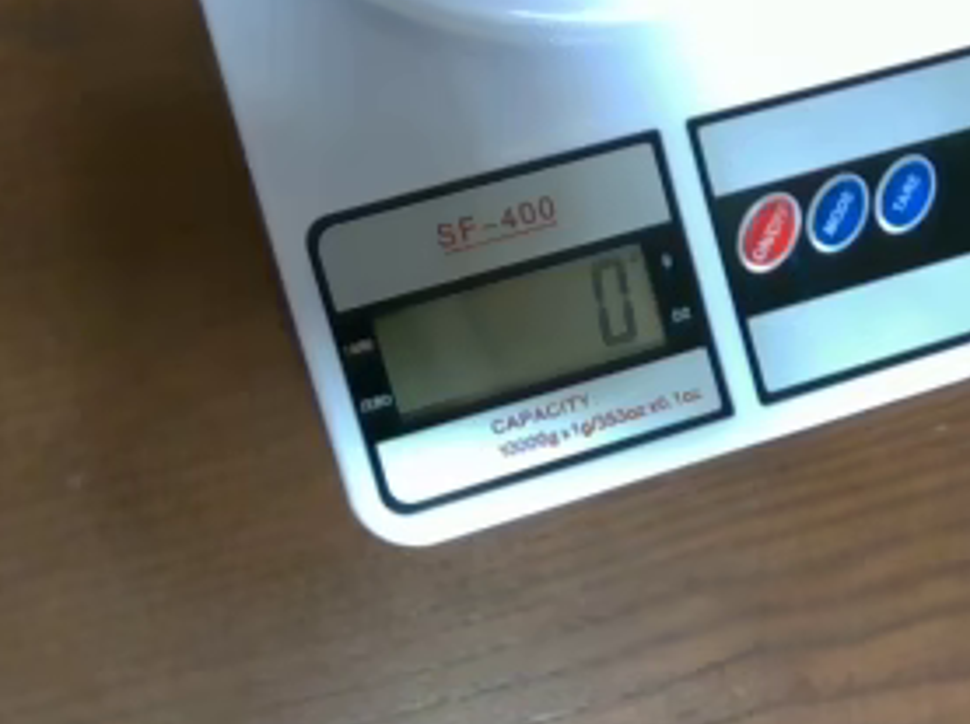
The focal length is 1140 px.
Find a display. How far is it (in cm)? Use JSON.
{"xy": [565, 320], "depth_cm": 21.0}
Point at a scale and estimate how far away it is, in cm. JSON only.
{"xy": [656, 159], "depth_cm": 21.1}
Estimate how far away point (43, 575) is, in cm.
21.2
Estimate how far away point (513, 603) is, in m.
0.22
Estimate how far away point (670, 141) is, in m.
0.21
